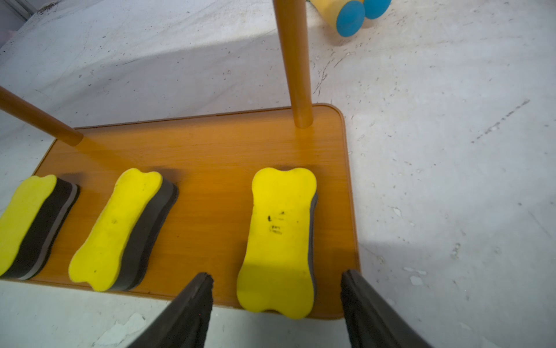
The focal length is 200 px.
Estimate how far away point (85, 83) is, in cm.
27.0
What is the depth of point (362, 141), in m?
0.15
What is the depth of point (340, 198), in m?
0.13
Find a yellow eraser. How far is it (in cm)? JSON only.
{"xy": [275, 278], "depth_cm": 9.4}
